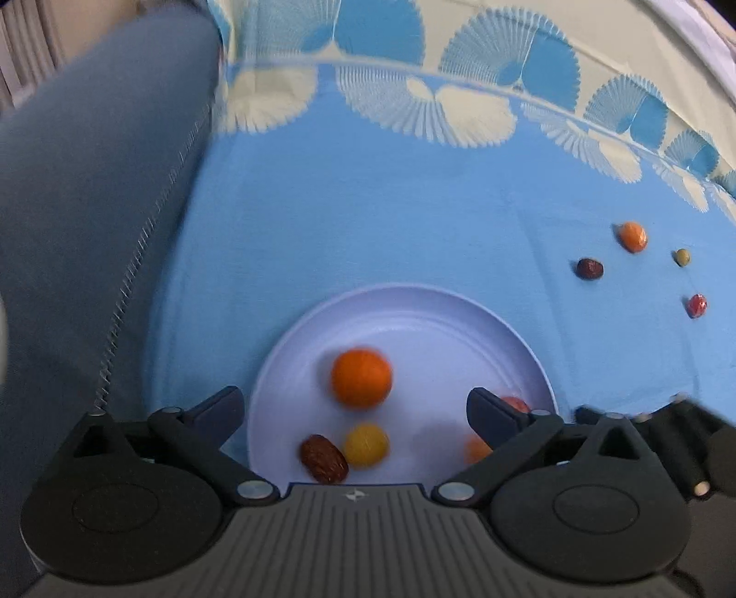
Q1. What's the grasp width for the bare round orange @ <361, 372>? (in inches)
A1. about 1.4 in

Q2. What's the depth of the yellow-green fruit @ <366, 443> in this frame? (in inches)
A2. about 7.2 in

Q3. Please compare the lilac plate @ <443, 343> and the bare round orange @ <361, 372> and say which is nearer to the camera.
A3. the bare round orange

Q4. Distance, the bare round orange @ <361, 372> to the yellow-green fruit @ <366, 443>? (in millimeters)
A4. about 41 mm

